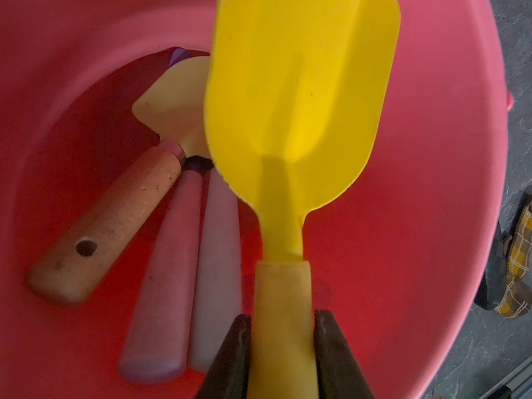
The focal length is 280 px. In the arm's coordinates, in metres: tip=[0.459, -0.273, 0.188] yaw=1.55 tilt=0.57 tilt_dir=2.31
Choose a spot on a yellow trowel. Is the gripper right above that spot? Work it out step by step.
Yellow trowel: at (307, 17)
Spot straight below the gripper: (204, 220)
Offset right in the image ~ 0.019 m
Offset up in the image ~ 0.108 m
Image right, in the arm's axes = (cos(yaw), sin(yaw)) = (cos(1.55), sin(1.55)) = (0.021, 1.000)
Image up, in the arm's axes = (-sin(yaw), cos(yaw)) = (-1.000, 0.021)
Move = offset right * image right + offset up * image up = 0.019 * (0.021, 1.000) + 0.108 * (-1.000, 0.021) = (-0.108, 0.021) m
Goal = tip + move = (0.459, -0.273) + (-0.108, 0.021) = (0.351, -0.252) m
Length of the move = sqrt((-0.108)**2 + 0.021**2) = 0.110 m
Lined up (within 0.02 m)? 0.110 >= 0.02, so no
